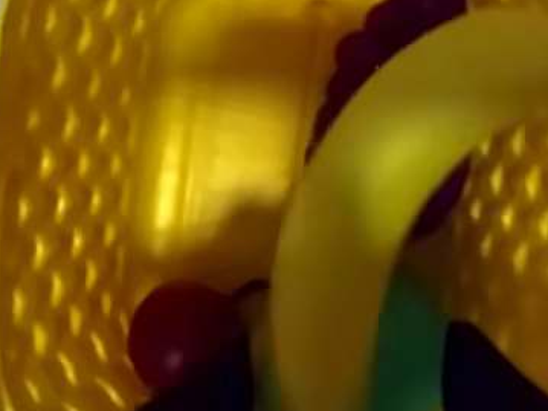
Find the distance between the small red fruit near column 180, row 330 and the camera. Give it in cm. 21.8cm
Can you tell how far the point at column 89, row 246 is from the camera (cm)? 21.8cm
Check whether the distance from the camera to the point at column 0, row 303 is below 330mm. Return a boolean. true
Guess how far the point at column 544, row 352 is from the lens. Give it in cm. 17.5cm
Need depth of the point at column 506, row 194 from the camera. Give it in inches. 8.2in
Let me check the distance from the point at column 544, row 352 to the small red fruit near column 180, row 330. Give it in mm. 130mm
